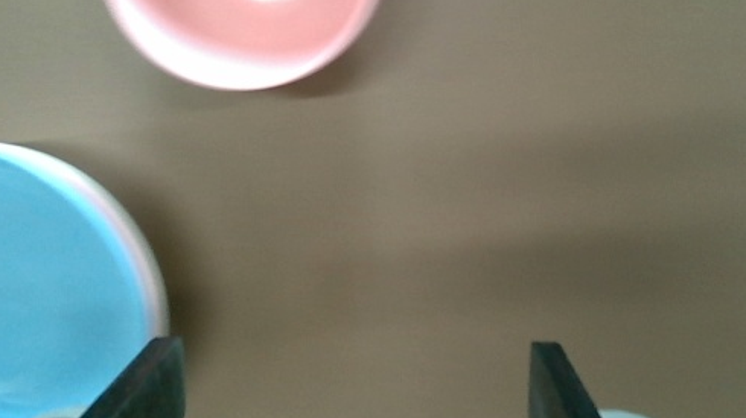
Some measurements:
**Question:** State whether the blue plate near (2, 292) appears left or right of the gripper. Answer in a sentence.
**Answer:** Aligning the TCP with the blue plate near (2, 292) requires a shift to the left.

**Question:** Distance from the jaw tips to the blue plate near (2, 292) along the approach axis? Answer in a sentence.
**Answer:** Along the tool axis, the blue plate near (2, 292) sits beyond the tool tip by 6.9in.

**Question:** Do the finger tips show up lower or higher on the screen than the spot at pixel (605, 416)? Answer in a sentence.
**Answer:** In the 2D image, the finger tips appear higher than the spot at pixel (605, 416).

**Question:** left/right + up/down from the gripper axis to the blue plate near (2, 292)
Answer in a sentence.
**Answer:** To line the gripper up with the blue plate near (2, 292) in its own frame, it should move 8.7in left and 1.9in down.

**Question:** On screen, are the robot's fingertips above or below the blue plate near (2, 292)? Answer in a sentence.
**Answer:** In the photo, the robot's fingertips are below the blue plate near (2, 292).

